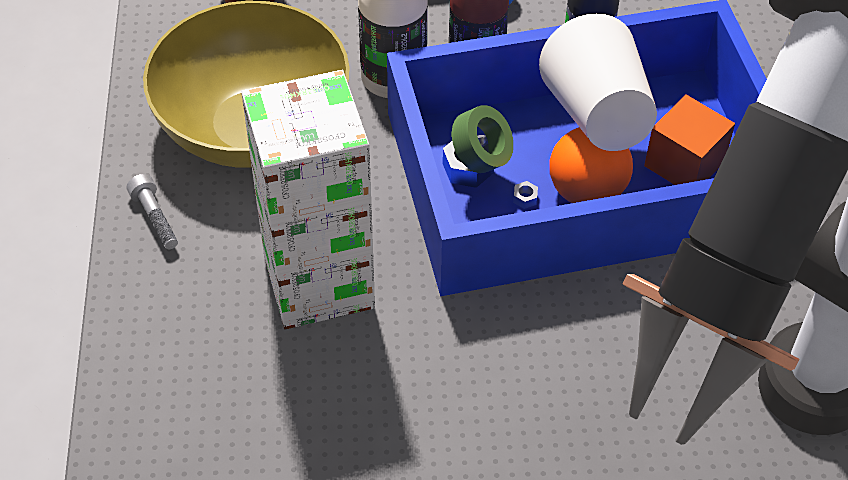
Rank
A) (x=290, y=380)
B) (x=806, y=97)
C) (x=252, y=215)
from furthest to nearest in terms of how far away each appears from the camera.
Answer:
(x=252, y=215), (x=290, y=380), (x=806, y=97)

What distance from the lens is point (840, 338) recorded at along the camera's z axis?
989 mm

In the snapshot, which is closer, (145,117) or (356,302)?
(356,302)

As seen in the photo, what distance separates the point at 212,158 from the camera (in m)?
1.162

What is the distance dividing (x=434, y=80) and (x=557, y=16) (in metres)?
0.176

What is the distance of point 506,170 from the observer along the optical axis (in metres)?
1.212

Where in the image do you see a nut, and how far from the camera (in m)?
(525, 189), 1.193 m

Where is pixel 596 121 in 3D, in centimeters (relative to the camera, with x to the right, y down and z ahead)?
(13.3, -9.1, 110.1)

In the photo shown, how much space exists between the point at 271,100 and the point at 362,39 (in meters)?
0.252

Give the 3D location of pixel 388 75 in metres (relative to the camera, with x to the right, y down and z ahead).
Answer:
(-0.030, -0.139, 1.208)

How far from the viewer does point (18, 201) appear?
2.327 meters

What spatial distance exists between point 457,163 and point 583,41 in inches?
5.82

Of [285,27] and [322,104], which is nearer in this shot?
[322,104]

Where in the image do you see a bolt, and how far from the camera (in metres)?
[145,195], 1.174 metres

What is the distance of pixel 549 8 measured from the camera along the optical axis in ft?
4.375

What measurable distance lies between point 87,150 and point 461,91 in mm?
1304

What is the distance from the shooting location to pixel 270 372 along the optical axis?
109.3 centimetres

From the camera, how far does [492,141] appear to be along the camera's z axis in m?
1.180

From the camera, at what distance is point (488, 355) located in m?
1.104
